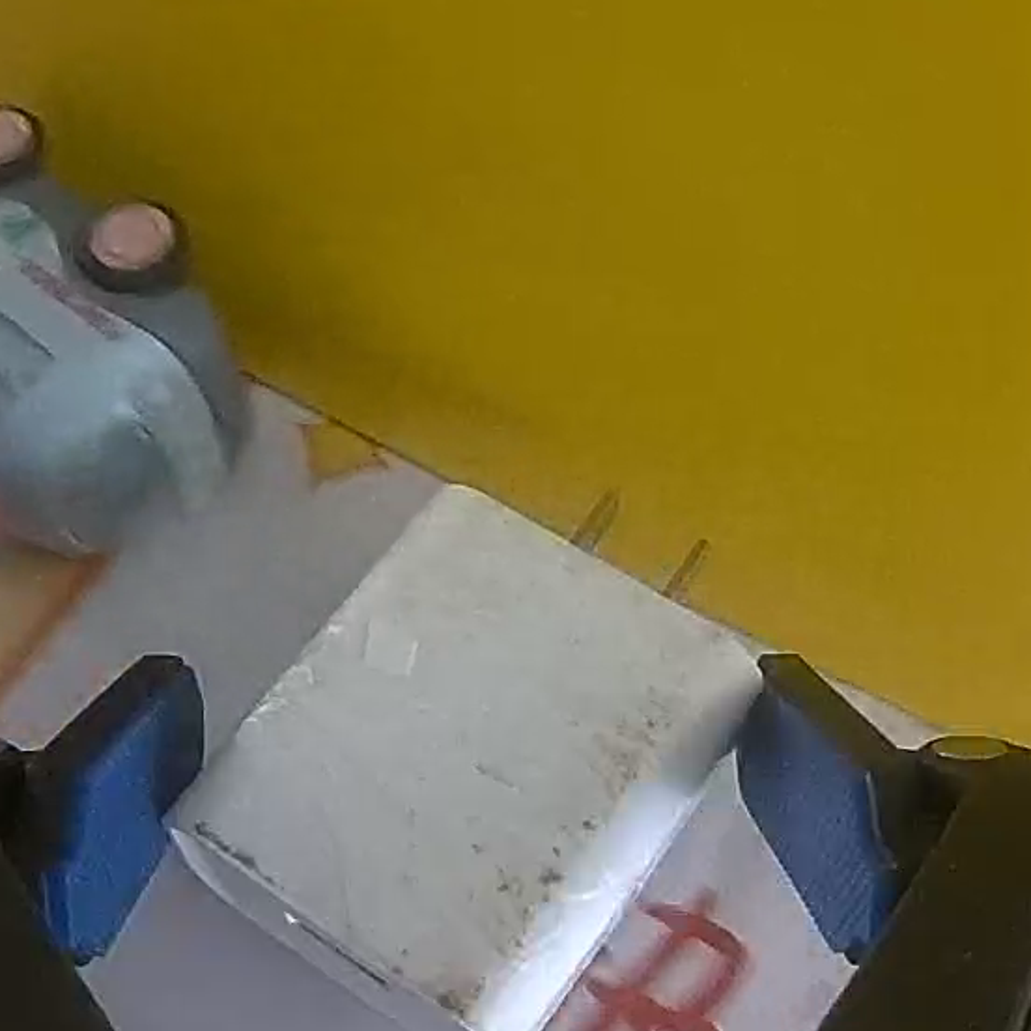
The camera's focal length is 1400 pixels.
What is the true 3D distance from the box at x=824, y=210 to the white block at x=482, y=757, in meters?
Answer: ~0.060 meters.
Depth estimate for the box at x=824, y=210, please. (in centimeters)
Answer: ~12.7 centimeters.
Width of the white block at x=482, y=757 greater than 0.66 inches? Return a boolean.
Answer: True
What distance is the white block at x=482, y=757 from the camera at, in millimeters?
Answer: ~125 millimeters.
